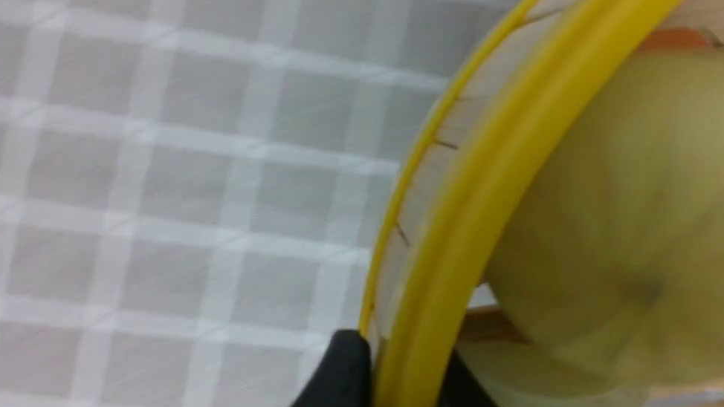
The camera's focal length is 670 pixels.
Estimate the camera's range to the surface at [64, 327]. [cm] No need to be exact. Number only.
27

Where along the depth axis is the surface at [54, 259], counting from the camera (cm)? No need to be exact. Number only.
27

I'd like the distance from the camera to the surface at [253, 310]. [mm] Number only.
275

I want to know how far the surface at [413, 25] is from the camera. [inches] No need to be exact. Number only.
11

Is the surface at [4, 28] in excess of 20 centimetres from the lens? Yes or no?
Yes

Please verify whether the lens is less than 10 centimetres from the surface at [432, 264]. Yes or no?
Yes

